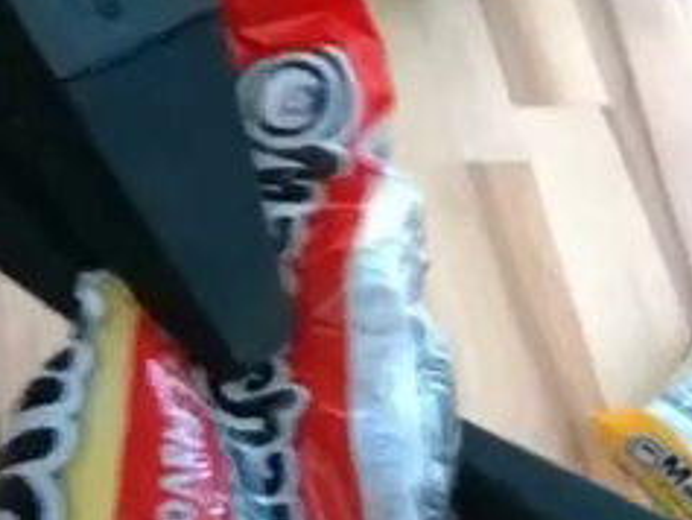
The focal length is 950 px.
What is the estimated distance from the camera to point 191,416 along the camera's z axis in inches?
3.30

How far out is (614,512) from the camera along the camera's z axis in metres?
0.087

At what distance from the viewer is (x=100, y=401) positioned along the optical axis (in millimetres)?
83

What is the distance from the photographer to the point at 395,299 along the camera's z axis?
96 mm

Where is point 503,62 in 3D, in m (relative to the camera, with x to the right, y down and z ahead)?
(0.067, -0.088, 0.452)

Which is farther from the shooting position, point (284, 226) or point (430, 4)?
point (430, 4)

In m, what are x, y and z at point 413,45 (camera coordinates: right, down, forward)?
(0.027, -0.096, 0.445)

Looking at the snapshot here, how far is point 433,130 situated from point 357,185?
326mm

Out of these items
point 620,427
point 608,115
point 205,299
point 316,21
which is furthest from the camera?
point 608,115

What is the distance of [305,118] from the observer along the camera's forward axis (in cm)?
10.5

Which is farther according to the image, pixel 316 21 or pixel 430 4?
pixel 430 4

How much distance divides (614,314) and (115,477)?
13.50 inches

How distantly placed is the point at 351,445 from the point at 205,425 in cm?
1.4

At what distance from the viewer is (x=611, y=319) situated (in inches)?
15.69

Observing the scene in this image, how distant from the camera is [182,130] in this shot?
0.086m

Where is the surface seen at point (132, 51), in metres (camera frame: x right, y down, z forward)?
(-0.019, -0.018, 0.082)

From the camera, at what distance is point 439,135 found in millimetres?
423

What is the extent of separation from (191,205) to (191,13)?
17mm

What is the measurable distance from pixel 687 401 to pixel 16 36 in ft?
1.042

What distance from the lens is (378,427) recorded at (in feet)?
0.294

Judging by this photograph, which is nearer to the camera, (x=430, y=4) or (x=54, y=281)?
(x=54, y=281)

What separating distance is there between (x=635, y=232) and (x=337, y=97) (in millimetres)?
338

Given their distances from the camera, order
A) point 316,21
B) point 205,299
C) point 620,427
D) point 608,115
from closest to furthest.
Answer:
1. point 205,299
2. point 316,21
3. point 620,427
4. point 608,115
